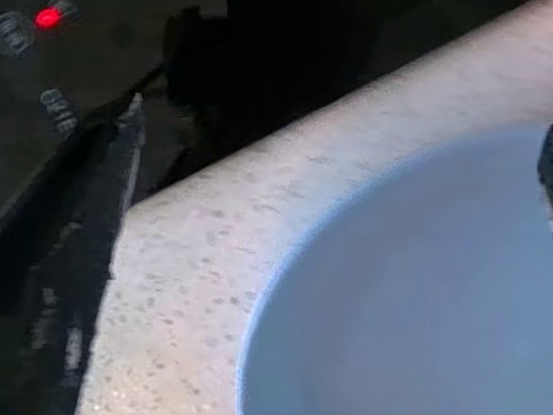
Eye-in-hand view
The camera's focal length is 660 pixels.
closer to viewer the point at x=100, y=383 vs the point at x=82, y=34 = the point at x=82, y=34
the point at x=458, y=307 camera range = 10.9 inches
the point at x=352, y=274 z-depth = 10.5 inches
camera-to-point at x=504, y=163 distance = 9.8 inches
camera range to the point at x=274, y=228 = 9.8 inches
